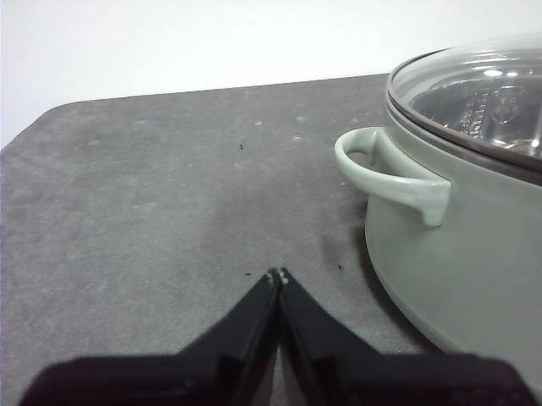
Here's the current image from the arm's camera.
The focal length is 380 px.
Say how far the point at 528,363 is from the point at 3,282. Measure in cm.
37.0 centimeters.
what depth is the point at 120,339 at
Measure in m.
0.264 meters.
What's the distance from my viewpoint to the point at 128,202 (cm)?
41.4 centimeters.
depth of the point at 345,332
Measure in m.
0.087 meters.
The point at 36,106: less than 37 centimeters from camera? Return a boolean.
False
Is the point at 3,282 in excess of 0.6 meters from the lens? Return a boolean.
False
